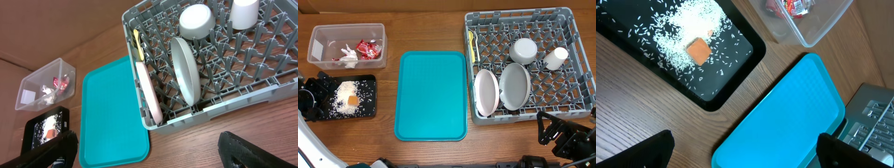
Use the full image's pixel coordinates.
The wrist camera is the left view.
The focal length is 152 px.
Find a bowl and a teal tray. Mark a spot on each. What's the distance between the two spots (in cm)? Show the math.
Bowl: pixel (198, 21), depth ≈ 46.3 cm
Teal tray: pixel (111, 112), depth ≈ 60.1 cm
Offset across the image ≈ 42.6 cm
Depth offset = 60.1 - 46.3 = 13.8 cm
Straight-line distance = sqrt(offset across the image^2 + depth offset^2) = sqrt(42.6^2 + 13.8^2) = 44.8 cm
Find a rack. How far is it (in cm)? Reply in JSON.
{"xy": [223, 108], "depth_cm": 35.6}
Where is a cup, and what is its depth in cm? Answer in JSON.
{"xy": [244, 14], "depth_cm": 40.8}
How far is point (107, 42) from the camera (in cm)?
77.2
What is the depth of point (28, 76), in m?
0.82
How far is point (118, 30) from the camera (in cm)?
76.8
